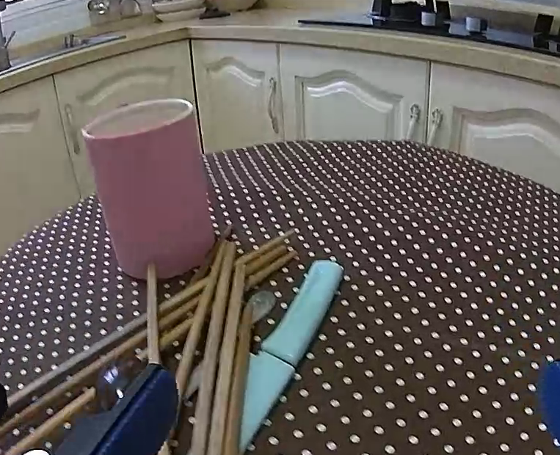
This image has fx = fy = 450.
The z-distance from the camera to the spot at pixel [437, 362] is 219 millimeters.
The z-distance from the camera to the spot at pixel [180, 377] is 218 millimeters.
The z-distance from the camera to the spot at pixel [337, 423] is 195 millimeters.
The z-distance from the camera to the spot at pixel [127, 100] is 1177 millimeters.
